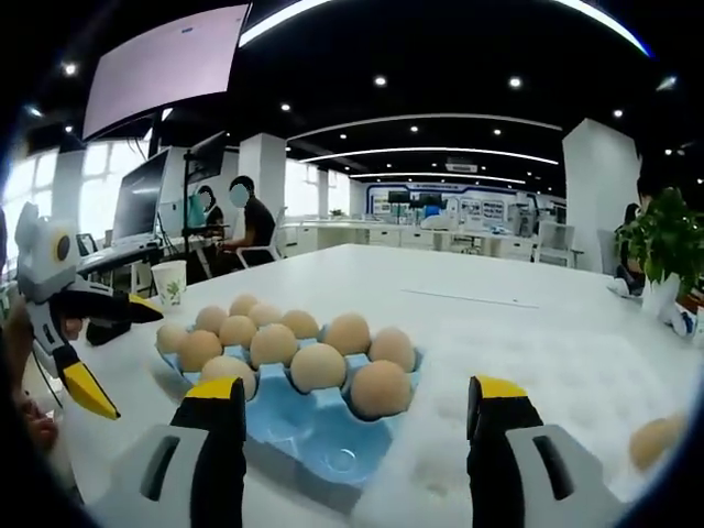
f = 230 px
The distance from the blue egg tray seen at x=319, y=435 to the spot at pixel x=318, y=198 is 5.90 meters.
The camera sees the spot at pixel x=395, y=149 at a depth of 4.80 meters.
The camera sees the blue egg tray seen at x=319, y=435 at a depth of 0.11 meters.
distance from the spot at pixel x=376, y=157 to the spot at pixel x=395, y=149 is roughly 0.61 meters
